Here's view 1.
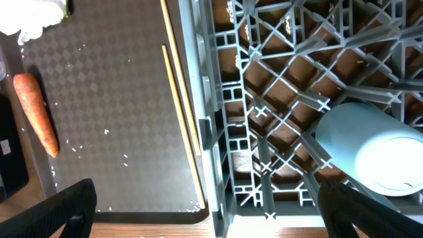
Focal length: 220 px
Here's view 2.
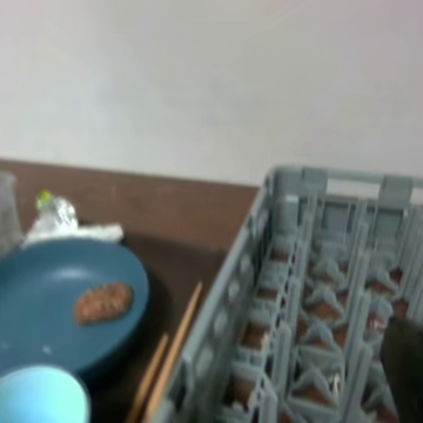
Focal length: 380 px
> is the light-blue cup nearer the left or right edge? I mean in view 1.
right
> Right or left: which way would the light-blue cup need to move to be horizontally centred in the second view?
right
